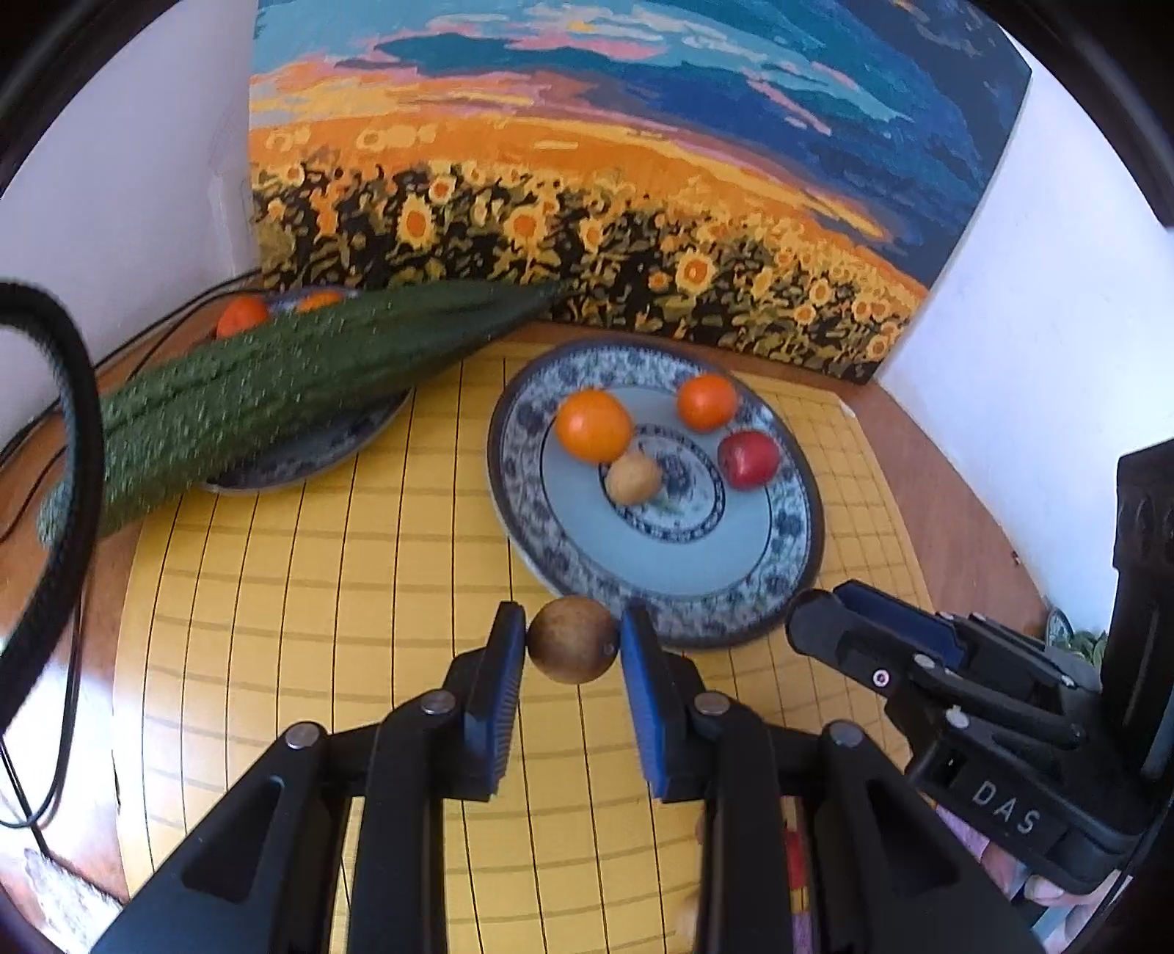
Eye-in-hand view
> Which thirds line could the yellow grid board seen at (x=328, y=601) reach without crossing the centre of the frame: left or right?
Left.
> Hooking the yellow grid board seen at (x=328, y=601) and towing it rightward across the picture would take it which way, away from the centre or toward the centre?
Toward the centre.
